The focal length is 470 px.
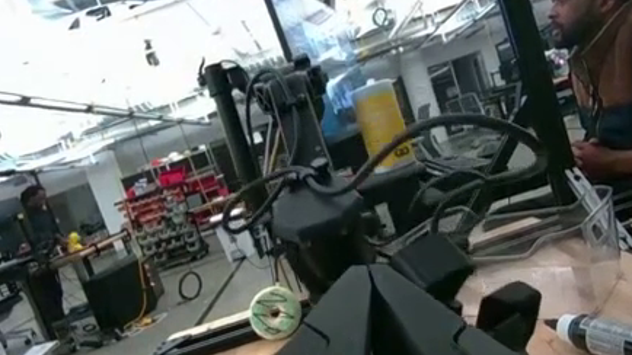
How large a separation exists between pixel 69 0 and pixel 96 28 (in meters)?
0.52

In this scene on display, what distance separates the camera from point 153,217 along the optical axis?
5.48 metres

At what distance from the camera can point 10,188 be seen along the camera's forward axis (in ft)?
17.02

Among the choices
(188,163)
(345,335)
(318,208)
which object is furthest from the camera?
(188,163)

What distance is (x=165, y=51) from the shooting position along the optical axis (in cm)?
504.0

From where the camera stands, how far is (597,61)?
109.3 cm

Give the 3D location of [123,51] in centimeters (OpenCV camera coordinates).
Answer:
(-199.2, -129.7, 496.6)

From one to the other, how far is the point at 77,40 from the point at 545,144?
4.83m

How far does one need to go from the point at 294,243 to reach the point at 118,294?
4.84 m

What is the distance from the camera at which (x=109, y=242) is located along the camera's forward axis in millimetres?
5298

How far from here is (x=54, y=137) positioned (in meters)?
5.25

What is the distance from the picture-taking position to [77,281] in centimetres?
493.5

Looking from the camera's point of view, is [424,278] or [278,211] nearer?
[424,278]

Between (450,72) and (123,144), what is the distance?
12.194 ft

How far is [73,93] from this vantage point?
16.888 ft

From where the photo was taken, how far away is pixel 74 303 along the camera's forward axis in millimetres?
5002

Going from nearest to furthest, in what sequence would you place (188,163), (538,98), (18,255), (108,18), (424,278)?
(424,278), (538,98), (18,255), (108,18), (188,163)

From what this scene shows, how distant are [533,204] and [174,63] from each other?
4881 mm

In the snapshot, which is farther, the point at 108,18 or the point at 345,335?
the point at 108,18

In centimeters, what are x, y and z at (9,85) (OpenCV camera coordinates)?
(-301.6, -90.6, 471.7)

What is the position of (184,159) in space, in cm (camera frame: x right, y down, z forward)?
(-152.3, -20.5, 551.7)

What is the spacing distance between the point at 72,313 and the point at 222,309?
1863 mm

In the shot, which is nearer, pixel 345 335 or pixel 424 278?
pixel 345 335
